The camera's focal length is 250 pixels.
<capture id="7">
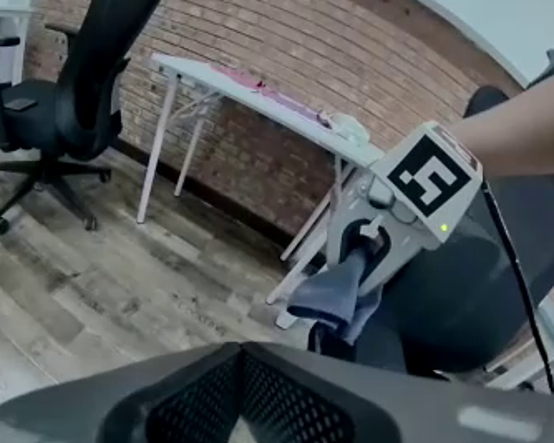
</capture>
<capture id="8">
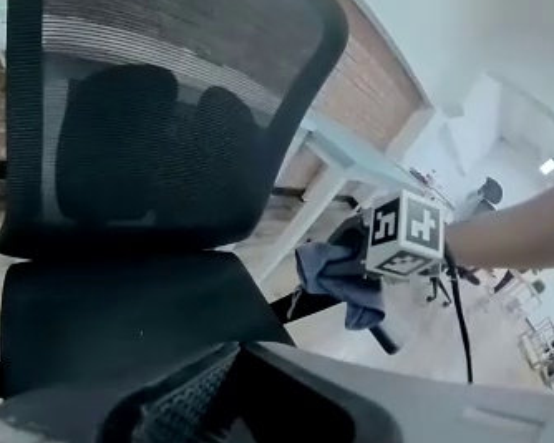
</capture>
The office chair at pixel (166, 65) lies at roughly 25 centimetres from the camera.
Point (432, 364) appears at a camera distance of 157 centimetres.
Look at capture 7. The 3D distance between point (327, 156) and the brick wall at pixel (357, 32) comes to 59 centimetres.
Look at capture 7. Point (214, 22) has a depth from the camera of 99 centimetres.
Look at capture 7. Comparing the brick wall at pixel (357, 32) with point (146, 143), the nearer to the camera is the brick wall at pixel (357, 32).
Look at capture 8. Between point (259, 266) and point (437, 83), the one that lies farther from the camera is point (437, 83).
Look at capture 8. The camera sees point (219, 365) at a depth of 9 centimetres.
